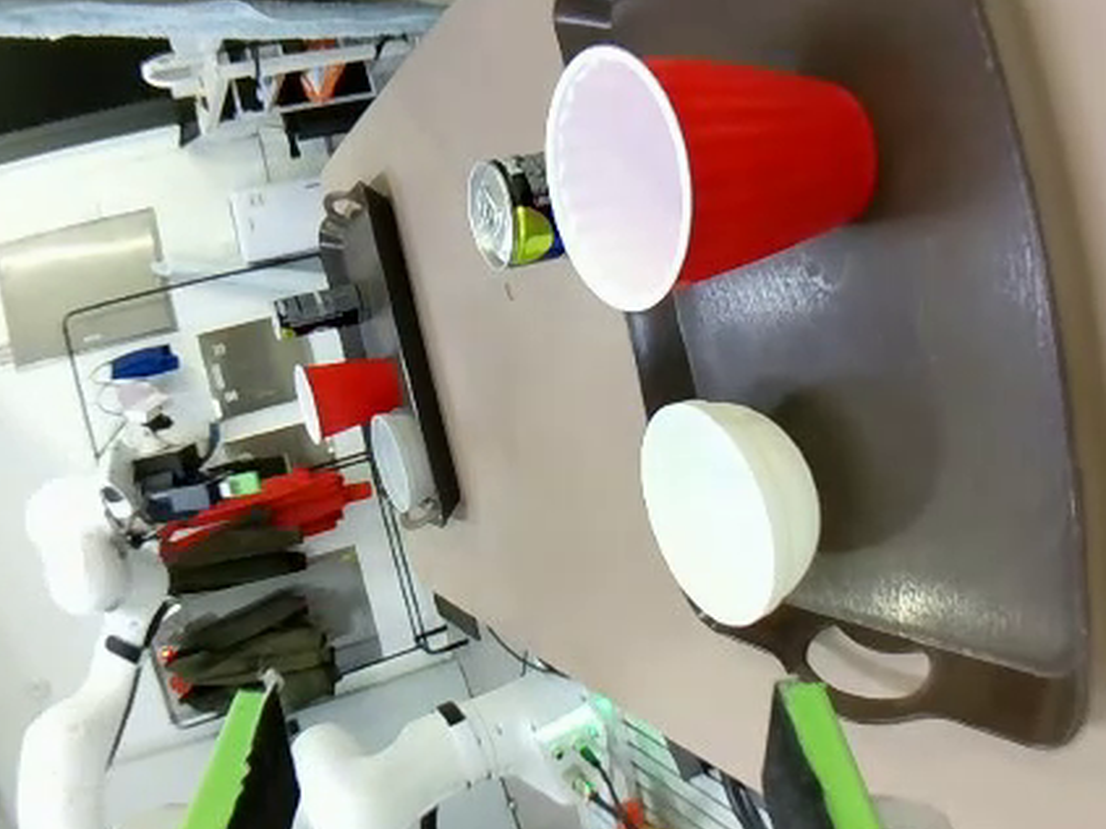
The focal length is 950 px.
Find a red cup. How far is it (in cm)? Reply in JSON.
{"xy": [691, 166], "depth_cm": 29.1}
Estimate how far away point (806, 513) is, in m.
0.416
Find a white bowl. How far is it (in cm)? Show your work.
Location: (730, 498)
Opposite edges: (682, 405), (781, 601)
Apparent span = sqrt((781 - 682)**2 + (601 - 405)**2) = 220 px
Actual span ~ 10.3 cm
Depth = focal length * actual span / apparent span = 950 * 10.3 / 220 = 44.5 cm
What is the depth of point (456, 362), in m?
0.923
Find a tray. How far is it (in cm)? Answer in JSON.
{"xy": [895, 341], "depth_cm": 37.3}
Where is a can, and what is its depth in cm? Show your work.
Location: (511, 215)
Opposite edges: (499, 157), (522, 262)
Apparent span = sqrt((522 - 499)**2 + (262 - 157)**2) = 107 px
Actual span ~ 6.8 cm
Depth = focal length * actual span / apparent span = 950 * 6.8 / 107 = 60.4 cm
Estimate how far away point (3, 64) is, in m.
3.991
